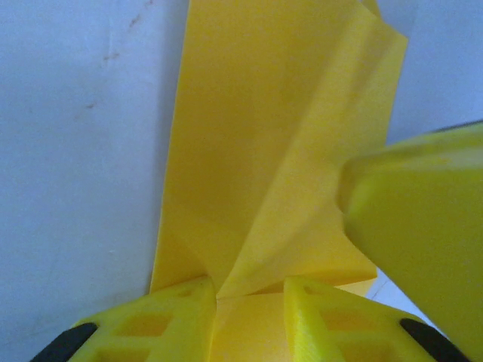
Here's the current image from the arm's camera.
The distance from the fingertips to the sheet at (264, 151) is 0.04m.
